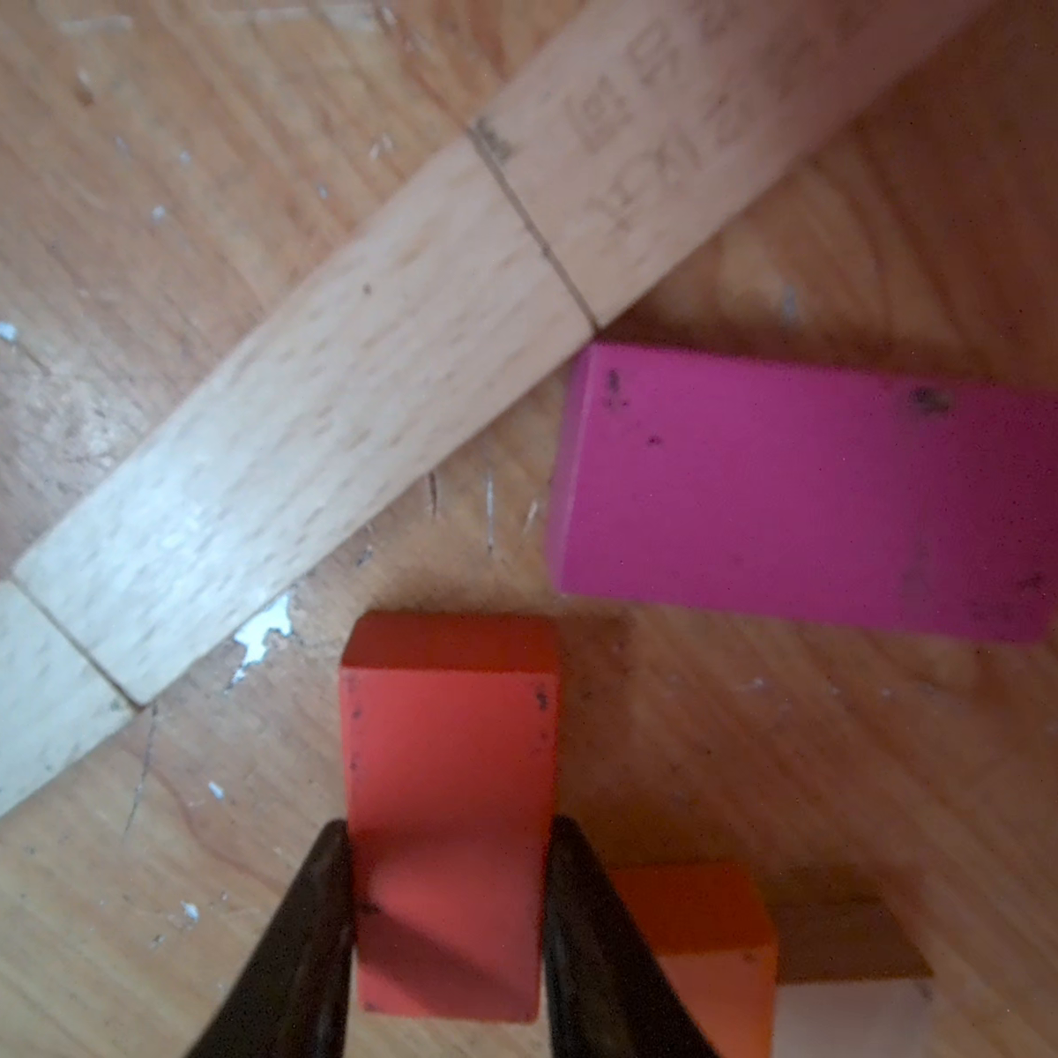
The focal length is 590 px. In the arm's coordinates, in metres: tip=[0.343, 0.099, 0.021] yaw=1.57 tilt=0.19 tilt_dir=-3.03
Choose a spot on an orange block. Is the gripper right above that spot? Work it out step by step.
Orange block: pixel (693, 934)
Going straight down, the gripper lands at: (455, 855)
Offset right in the picture ≈ 0.037 m
Offset up in the picture ≈ -0.008 m
Picture right, in the arm's axes = (cos(yaw), sin(yaw)) = (cos(1.57), sin(1.57)) = (0.001, 1.000)
Picture up, in the arm's axes = (-sin(yaw), cos(yaw)) = (-1.000, 0.001)
Move = offset right * picture right + offset up * picture up = 0.037 * (0.001, 1.000) + (-0.008) * (-1.000, 0.001) = (0.008, 0.037) m
Target = tip + move = (0.343, 0.099) + (0.008, 0.037) = (0.351, 0.136) m
Length of the move = sqrt(0.008^2 + 0.037^2) = 0.038 m
Lined up (within 0.02 m)? 0.038 >= 0.02, so no
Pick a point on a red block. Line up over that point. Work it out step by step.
Red block: pixel (445, 733)
Going straight down, the gripper lands at: (455, 855)
Offset right in the picture ≈ -0.002 m
Offset up in the picture ≈ 0.027 m
Picture right, in the arm's axes = (cos(yaw), sin(yaw)) = (cos(1.57), sin(1.57)) = (0.001, 1.000)
Picture up, in the arm's axes = (-sin(yaw), cos(yaw)) = (-1.000, 0.001)
Move = offset right * picture right + offset up * picture up = -0.002 * (0.001, 1.000) + 0.027 * (-1.000, 0.001) = (-0.027, -0.002) m
Target = tip + move = (0.343, 0.099) + (-0.027, -0.002) = (0.316, 0.097) m
Length of the move = sqrt((-0.027)^2 + (-0.002)^2) = 0.027 m
Already lined up (within 0.02 m)? 0.027 >= 0.02, so no
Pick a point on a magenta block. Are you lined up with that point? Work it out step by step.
Magenta block: pixel (830, 486)
Going straight down, the gripper lands at: (455, 855)
Offset right in the picture ≈ 0.043 m
Offset up in the picture ≈ 0.059 m
Picture right, in the arm's axes = (cos(yaw), sin(yaw)) = (cos(1.57), sin(1.57)) = (0.001, 1.000)
Picture up, in the arm's axes = (-sin(yaw), cos(yaw)) = (-1.000, 0.001)
Move = offset right * picture right + offset up * picture up = 0.043 * (0.001, 1.000) + 0.059 * (-1.000, 0.001) = (-0.059, 0.043) m
Target = tip + move = (0.343, 0.099) + (-0.059, 0.043) = (0.284, 0.142) m
Length of the move = sqrt((-0.059)^2 + 0.043^2) = 0.073 m
Lined up (within 0.02 m)? 0.073 >= 0.02, so no
